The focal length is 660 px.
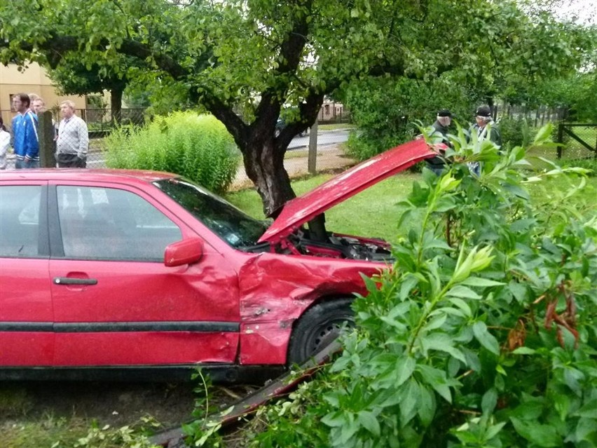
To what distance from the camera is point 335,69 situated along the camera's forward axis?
20.6 ft

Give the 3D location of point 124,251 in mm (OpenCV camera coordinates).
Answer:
(-1106, 174, 4211)

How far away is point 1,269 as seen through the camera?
4.12 m

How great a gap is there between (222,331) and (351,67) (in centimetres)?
318

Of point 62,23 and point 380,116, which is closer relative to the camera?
point 62,23

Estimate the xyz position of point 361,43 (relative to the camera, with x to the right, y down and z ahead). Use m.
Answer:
(0.59, -1.69, 6.20)

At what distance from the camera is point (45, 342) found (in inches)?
161

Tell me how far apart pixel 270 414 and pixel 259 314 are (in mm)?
964

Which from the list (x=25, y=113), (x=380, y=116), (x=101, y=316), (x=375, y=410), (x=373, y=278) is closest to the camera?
(x=375, y=410)

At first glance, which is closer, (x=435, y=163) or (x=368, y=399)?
(x=368, y=399)

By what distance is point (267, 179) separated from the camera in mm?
7734

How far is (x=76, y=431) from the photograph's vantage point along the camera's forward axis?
402cm

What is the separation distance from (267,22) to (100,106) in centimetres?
3348

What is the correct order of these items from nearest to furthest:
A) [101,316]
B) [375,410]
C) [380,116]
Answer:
[375,410] < [101,316] < [380,116]

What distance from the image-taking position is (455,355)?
1.58 meters

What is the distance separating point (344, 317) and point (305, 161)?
48.8 feet

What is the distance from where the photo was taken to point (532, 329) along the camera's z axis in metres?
1.79

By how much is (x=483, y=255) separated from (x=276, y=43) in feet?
17.9

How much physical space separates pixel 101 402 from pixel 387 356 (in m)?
3.24

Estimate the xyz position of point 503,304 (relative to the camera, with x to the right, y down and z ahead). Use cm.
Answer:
(55, 22, 179)

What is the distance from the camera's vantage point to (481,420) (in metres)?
1.63

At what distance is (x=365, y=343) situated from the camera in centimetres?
210
